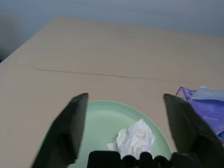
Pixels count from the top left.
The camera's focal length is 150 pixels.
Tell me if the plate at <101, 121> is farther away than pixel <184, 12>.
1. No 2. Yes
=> 1
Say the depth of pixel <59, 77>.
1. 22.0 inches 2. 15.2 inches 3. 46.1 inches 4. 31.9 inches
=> 2
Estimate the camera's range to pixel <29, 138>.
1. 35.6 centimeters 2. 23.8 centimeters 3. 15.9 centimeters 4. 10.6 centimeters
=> 2
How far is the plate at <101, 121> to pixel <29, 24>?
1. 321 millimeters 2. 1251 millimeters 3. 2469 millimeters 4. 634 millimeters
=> 2
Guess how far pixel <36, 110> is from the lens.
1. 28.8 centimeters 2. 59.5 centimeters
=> 1
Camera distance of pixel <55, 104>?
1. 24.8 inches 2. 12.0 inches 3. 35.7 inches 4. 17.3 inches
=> 2
